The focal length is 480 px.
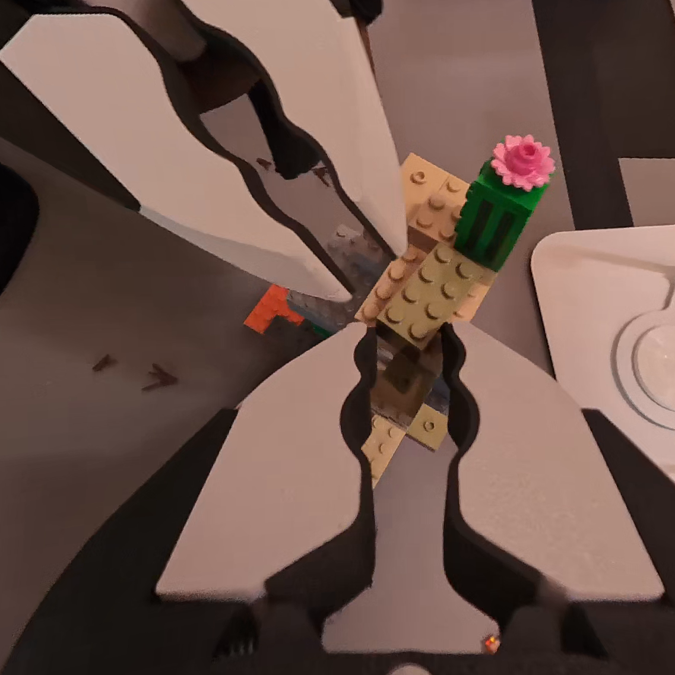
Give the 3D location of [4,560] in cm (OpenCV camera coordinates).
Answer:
(-17.9, 12.5, 29.1)

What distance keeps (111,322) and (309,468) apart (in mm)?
292

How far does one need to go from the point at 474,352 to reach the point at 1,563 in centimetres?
30.6

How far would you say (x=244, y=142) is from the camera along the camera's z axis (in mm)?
385

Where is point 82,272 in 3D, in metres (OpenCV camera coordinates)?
(-0.164, -0.041, 0.352)

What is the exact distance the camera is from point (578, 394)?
297 mm

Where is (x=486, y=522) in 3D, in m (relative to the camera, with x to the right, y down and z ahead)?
(0.023, 0.028, 0.068)

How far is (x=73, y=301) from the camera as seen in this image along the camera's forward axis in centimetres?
34.5

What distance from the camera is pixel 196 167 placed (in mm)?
123

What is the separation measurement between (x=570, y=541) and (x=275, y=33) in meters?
0.120

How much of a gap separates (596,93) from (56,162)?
424mm

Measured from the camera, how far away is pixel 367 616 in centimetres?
26.6

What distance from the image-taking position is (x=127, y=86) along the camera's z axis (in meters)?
0.120

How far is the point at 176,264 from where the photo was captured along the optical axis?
0.351 metres

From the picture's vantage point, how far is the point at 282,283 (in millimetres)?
135

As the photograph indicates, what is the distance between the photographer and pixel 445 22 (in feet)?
1.382
